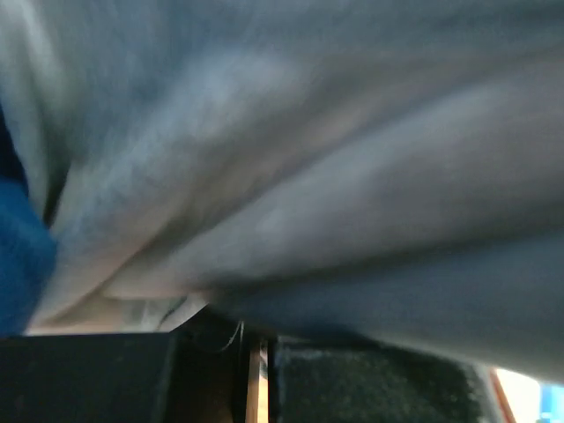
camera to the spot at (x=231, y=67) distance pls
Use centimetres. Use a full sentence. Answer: The spot at (x=231, y=67) has a depth from the camera of 7.5 cm.
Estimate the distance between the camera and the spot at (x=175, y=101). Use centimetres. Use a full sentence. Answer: The spot at (x=175, y=101) has a depth from the camera of 7.8 cm.
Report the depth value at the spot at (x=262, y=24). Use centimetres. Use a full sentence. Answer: The scene depth at the spot at (x=262, y=24) is 7.1 cm.
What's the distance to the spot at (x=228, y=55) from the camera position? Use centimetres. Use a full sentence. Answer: In this image, the depth of the spot at (x=228, y=55) is roughly 7.5 cm.
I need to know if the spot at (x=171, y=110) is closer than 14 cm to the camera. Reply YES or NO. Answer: YES
